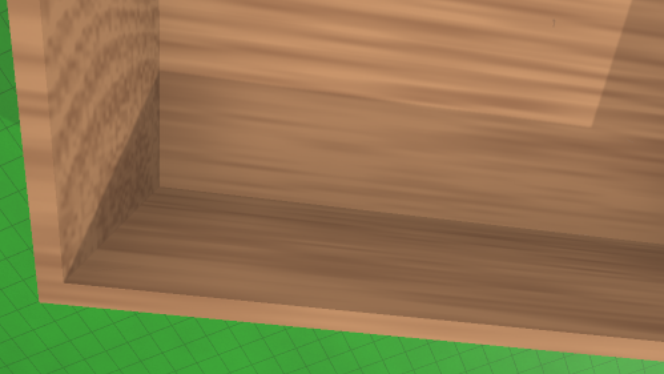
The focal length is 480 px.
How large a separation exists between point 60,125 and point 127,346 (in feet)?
0.462

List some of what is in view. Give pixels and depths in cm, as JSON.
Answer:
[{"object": "bin", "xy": [407, 148], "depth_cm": 18.6}]

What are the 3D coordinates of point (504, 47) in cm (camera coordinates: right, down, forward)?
(6.3, -5.0, 17.3)

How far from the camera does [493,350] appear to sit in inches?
8.71

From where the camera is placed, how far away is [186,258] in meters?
0.140

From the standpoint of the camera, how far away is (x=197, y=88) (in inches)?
7.01

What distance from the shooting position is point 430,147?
7.30 inches

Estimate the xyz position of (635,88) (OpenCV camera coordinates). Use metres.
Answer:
(0.114, -0.037, 0.178)

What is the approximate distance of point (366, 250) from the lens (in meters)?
0.160

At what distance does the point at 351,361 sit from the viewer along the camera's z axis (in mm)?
223

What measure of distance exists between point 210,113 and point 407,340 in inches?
5.20

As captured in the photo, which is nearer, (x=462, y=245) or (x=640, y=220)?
(x=462, y=245)

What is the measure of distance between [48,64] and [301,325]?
8.5cm

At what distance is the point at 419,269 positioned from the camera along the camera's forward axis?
0.497ft

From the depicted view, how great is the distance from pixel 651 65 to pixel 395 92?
0.095m

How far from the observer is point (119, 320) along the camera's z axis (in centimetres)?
21.5
